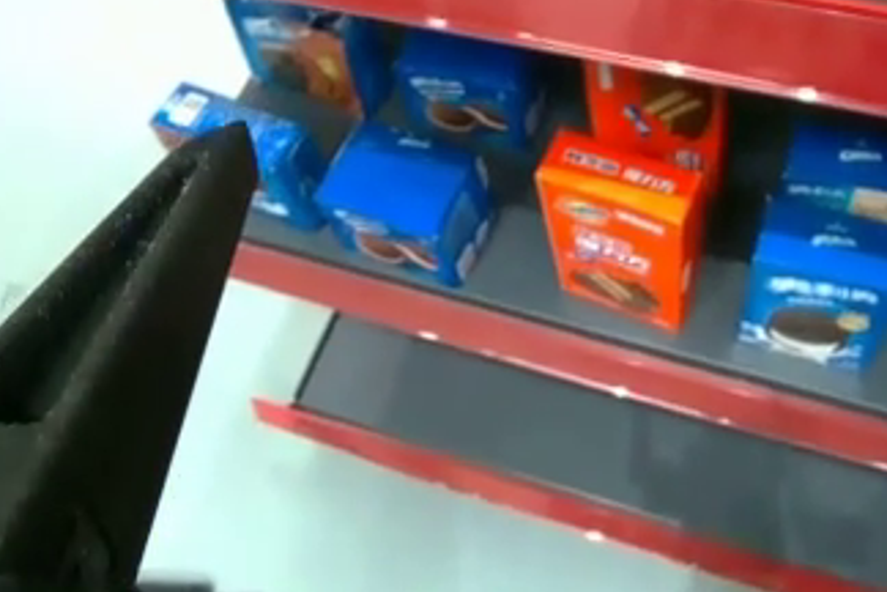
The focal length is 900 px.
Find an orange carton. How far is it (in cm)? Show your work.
Position in the image: (655, 111)
Endpoints: (590, 116), (724, 143)
Size in the image = √((724 − 590)² + (143 − 116)²) = 137 px
Physical size ≈ 10.5 cm
Depth = focal length × physical size / size in the image = 900 × 10.5 / 137 = 69.0 cm
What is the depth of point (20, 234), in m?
1.50
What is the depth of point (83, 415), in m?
0.08
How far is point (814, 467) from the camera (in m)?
1.05
